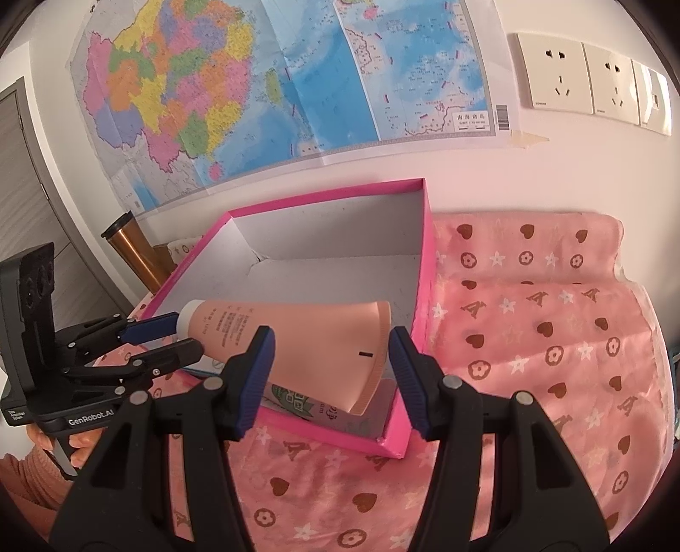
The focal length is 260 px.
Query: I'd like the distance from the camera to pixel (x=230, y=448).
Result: 20.4 centimetres
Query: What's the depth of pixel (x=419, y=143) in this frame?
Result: 25.4 centimetres
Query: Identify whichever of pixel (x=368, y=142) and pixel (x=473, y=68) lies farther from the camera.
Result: pixel (x=368, y=142)
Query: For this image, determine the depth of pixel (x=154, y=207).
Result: 53.5 centimetres
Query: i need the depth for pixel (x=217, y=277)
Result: 36.1 centimetres
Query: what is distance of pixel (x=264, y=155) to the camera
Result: 33.7 centimetres
